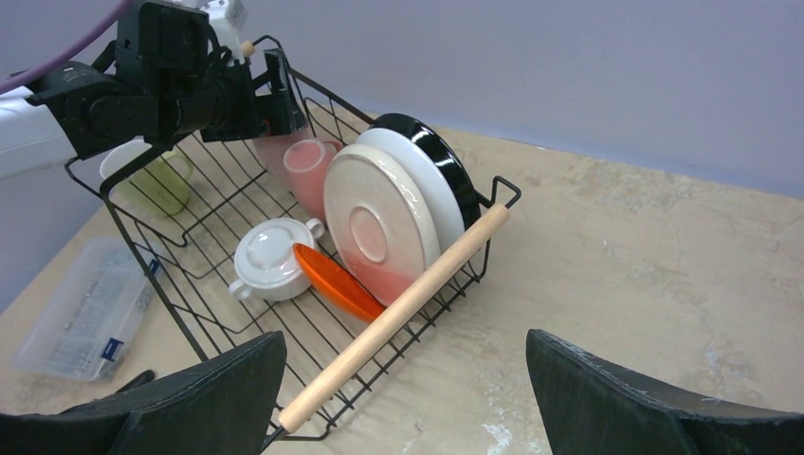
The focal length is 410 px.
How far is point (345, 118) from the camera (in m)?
0.755
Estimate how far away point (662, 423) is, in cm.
6.7
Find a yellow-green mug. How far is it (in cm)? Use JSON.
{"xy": [155, 189], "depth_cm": 61.8}
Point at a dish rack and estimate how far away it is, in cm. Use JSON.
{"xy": [191, 239], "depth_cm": 65.7}
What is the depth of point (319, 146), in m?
0.545
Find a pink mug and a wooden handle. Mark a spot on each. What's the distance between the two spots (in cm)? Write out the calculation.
Pink mug: at (311, 154), depth: about 53.9 cm
Wooden handle: at (330, 379), depth: about 30.9 cm
Gap across the image: about 22.5 cm
Depth gap = 53.9 - 30.9 = 23.0 cm
Distance = sqrt(gap across the image^2 + depth gap^2) = sqrt(22.5^2 + 23.0^2) = 32.2 cm
